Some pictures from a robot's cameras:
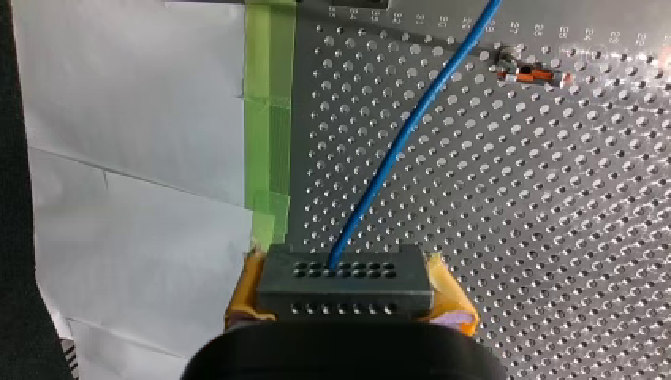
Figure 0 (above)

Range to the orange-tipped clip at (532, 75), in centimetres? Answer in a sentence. The camera is separated from the orange-tipped clip at (532, 75) by 41.0 cm.
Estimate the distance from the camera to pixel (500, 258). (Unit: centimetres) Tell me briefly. Pixel (500, 258) appears at a camera distance of 48.4 cm.
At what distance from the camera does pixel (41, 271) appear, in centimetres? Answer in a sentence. In this image, the depth of pixel (41, 271) is roughly 66.0 cm.
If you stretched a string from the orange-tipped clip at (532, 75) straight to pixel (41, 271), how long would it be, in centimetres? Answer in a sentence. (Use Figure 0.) The real-world distance between the orange-tipped clip at (532, 75) and pixel (41, 271) is approximately 65.9 cm.
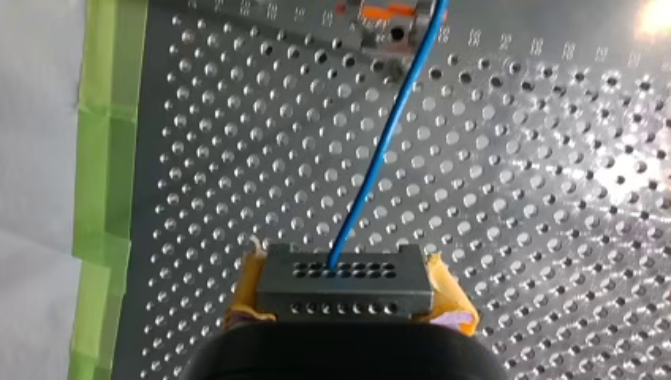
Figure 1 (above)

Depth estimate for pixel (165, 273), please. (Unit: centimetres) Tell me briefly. In camera coordinates, pixel (165, 273) has a depth of 38.4 cm.
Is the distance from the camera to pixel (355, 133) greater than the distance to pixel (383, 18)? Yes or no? yes
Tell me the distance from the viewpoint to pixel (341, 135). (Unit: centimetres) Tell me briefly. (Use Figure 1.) Looking through the camera, pixel (341, 135) is about 34.1 cm away.
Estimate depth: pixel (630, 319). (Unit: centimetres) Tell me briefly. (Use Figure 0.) Pixel (630, 319) has a depth from the camera of 47.3 cm.
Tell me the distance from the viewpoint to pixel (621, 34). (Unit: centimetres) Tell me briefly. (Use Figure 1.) By my estimate, pixel (621, 34) is 30.1 cm from the camera.
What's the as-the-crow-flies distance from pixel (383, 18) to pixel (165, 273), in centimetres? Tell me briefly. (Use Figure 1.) The distance separating pixel (383, 18) and pixel (165, 273) is roughly 28.9 cm.
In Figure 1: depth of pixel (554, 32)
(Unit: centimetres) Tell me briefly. The depth at pixel (554, 32) is 30.7 cm.
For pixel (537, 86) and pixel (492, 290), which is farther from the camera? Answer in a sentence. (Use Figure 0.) Of pixel (537, 86) and pixel (492, 290), the more remote from the camera is pixel (492, 290).
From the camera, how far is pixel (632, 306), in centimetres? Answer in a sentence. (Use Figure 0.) The estimated depth of pixel (632, 306) from the camera is 46.9 cm.
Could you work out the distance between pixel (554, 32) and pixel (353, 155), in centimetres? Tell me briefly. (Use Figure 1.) distance from pixel (554, 32) to pixel (353, 155) is roughly 15.2 cm
